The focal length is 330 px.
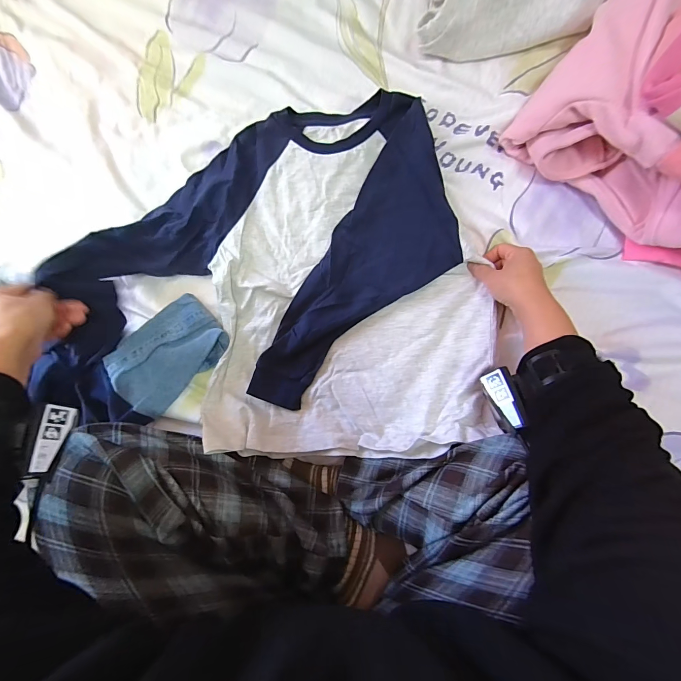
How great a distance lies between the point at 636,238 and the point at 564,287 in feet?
0.289

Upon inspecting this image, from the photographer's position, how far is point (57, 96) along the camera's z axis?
0.554m

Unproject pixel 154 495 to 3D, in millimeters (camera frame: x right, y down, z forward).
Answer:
(-186, 155, 324)

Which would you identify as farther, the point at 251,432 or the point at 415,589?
the point at 251,432

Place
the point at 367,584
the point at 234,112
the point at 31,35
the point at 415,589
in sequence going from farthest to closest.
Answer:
the point at 31,35 > the point at 234,112 > the point at 367,584 > the point at 415,589

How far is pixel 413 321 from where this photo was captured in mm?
452

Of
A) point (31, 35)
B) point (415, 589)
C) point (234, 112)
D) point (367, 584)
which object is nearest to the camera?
point (415, 589)

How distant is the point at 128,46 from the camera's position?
1.783 ft

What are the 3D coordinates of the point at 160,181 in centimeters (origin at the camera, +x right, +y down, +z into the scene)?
(-28.2, -24.6, 52.5)

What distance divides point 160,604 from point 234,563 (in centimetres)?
7.5

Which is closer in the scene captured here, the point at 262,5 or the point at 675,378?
the point at 675,378

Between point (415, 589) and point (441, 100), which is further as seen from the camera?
point (441, 100)

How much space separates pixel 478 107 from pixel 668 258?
30.9 centimetres

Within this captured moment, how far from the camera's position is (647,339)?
1.323 feet

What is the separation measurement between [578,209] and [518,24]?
261 millimetres

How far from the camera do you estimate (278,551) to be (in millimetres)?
376

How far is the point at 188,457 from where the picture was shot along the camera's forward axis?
385 mm

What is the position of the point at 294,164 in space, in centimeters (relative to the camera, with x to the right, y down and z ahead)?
(-6.8, -25.7, 49.5)

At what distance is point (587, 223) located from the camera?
0.439 meters

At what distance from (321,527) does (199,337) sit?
11.75 inches

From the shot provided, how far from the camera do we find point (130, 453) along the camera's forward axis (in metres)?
0.346

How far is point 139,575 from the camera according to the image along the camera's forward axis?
309 mm

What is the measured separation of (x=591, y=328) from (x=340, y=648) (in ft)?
1.449
